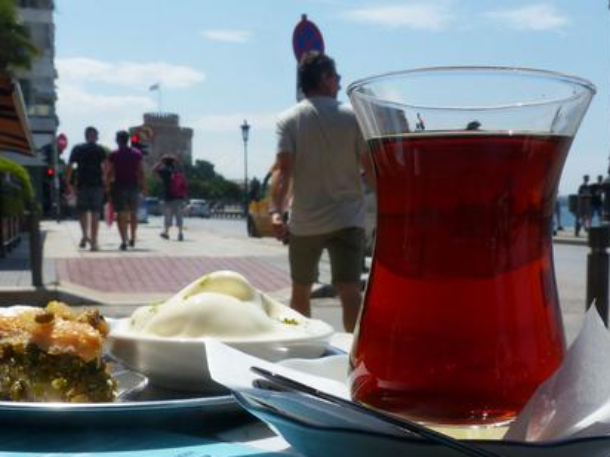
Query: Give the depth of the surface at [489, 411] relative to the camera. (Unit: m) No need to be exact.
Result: 0.39 meters.
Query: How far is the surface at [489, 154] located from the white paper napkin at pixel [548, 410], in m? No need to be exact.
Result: 0.10 meters.
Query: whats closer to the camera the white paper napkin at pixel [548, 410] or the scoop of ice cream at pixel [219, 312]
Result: The white paper napkin.
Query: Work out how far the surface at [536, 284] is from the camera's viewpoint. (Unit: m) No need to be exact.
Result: 0.42 meters.
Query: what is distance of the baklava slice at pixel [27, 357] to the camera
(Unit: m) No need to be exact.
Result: 0.44 meters.
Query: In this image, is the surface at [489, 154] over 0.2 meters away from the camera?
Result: Yes.
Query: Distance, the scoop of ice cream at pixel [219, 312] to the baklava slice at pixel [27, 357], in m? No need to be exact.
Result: 0.08 meters.
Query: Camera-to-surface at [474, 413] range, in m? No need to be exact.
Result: 0.39 meters.
